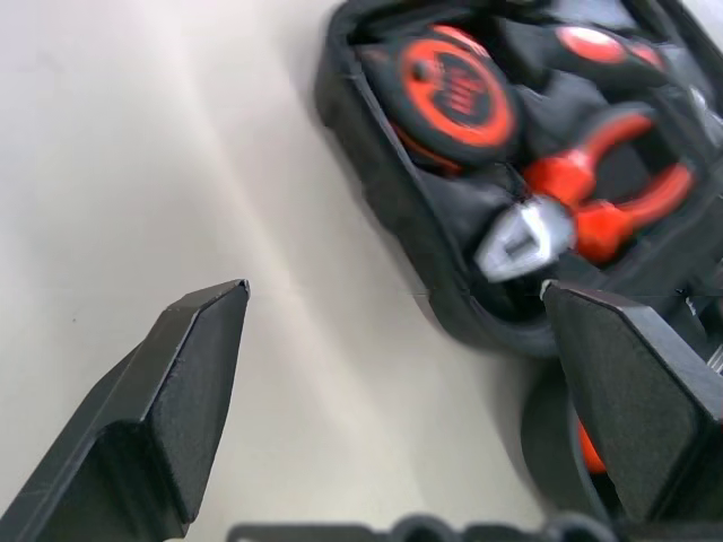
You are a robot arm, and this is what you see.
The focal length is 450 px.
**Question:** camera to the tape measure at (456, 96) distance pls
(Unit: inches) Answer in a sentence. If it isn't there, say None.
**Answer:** The tape measure at (456, 96) appears at a camera distance of 6.3 inches.

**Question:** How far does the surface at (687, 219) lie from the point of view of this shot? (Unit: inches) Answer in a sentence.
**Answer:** The distance between the camera and the surface at (687, 219) comes out to 7.5 inches.

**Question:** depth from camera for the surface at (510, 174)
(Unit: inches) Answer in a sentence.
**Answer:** Seen from the camera, the surface at (510, 174) lies at a depth of 6.4 inches.

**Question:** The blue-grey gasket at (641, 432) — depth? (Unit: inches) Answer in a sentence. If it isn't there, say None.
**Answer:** None

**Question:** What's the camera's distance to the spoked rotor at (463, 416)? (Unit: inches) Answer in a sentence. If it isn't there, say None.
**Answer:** None

